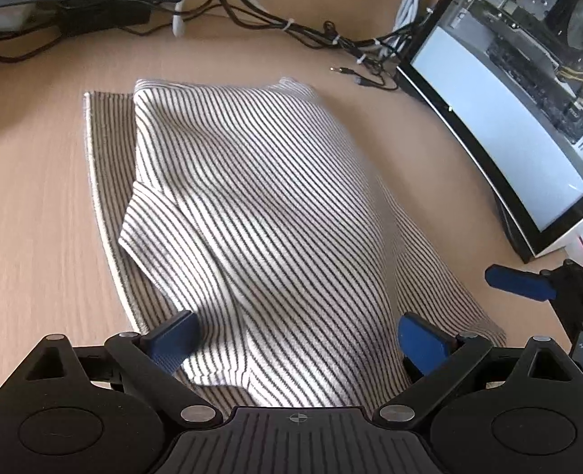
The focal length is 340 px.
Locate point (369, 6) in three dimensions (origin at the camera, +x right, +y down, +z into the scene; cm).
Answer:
(11.8, -35.8, 41.1)

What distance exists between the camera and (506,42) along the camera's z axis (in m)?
0.297

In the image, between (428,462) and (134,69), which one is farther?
(134,69)

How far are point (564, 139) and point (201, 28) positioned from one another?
1.461ft

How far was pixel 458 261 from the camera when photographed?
0.868ft

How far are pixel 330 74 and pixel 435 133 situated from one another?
6.35 inches

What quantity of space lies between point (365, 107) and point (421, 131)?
0.087m

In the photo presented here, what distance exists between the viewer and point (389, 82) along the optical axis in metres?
0.444

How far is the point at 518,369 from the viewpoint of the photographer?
0.208 feet

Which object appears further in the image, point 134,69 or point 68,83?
point 134,69

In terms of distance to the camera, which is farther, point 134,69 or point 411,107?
point 411,107

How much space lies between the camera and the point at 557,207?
10.88 inches

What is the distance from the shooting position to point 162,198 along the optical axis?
0.507 feet

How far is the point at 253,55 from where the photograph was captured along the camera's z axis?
335mm

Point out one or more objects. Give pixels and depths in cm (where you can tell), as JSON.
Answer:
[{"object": "glass-sided computer case", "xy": [543, 94]}, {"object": "wooden desk", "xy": [16, 225]}, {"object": "black-and-white striped garment", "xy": [260, 216], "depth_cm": 16.7}]

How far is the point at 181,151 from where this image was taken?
17.5 centimetres

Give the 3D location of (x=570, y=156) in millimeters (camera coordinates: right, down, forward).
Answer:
(303, -84, 255)

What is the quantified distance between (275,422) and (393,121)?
1.245ft
